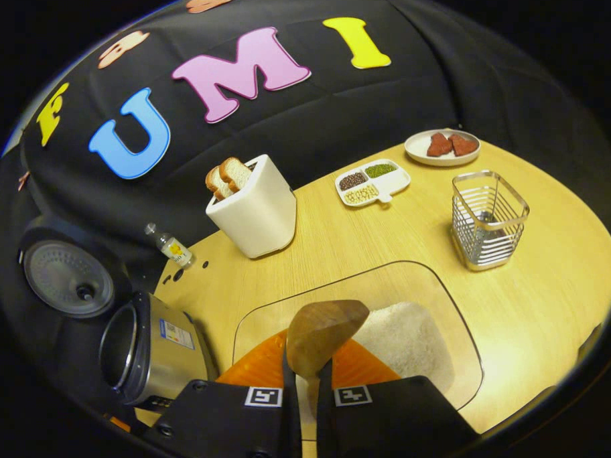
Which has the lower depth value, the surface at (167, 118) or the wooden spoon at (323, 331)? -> the wooden spoon at (323, 331)
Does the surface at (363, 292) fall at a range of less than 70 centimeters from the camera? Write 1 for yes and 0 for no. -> 1
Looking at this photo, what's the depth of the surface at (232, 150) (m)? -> ~0.588 meters
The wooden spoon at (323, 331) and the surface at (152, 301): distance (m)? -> ~0.340 meters
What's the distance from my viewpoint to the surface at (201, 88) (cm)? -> ~44.5 centimeters
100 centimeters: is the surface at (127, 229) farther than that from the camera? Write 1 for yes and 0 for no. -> 0
